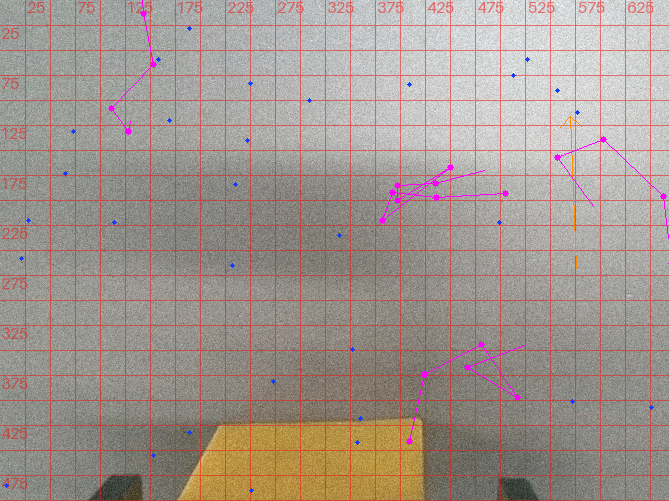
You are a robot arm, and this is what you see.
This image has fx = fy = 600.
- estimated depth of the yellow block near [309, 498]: 5.8 in.
